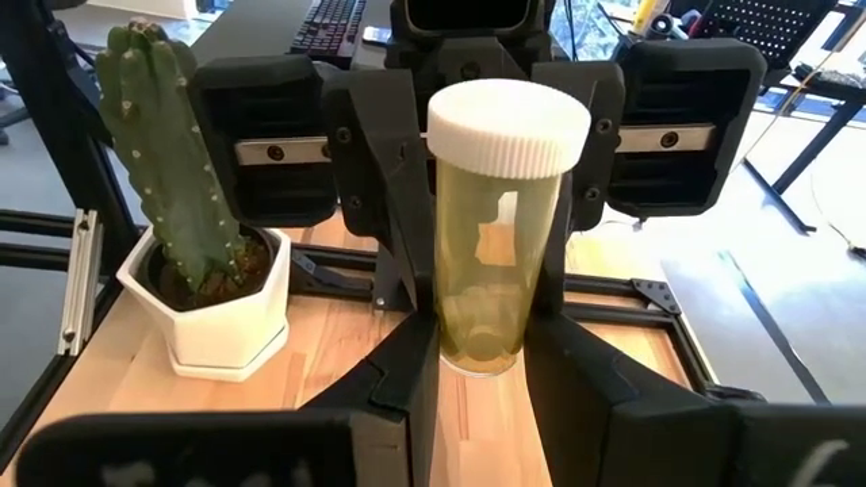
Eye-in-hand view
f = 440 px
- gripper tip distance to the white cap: 5.5 cm
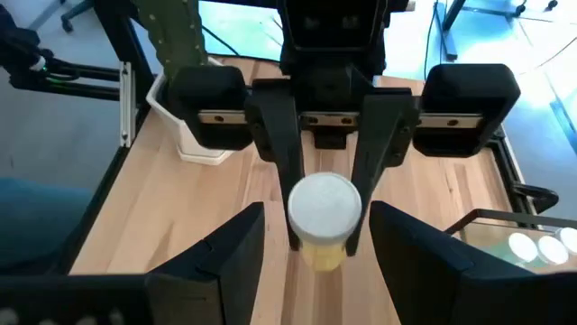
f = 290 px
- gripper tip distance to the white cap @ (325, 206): 0.5 cm
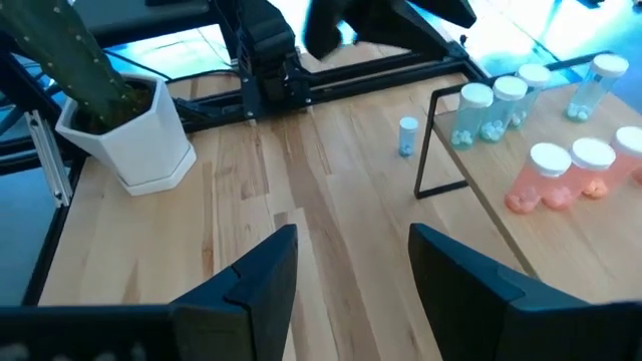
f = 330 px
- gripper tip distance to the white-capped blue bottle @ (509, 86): 24.9 cm
